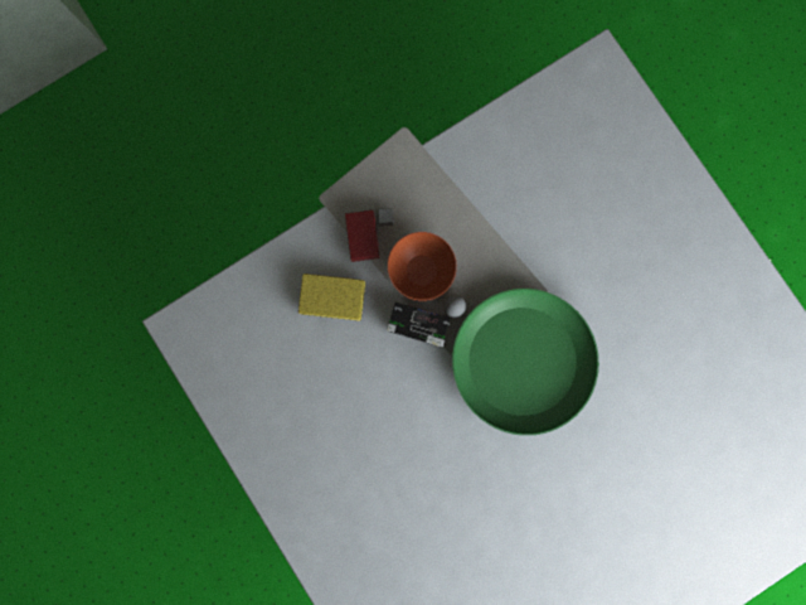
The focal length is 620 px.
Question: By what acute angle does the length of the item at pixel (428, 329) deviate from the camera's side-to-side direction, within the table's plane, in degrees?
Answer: 16 degrees

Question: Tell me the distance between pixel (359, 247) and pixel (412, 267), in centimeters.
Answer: 10.6 cm

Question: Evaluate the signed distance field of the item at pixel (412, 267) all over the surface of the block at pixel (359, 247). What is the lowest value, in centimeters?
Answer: 2.4 cm

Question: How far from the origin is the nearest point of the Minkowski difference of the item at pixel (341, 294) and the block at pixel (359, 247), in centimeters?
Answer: 3.3 cm

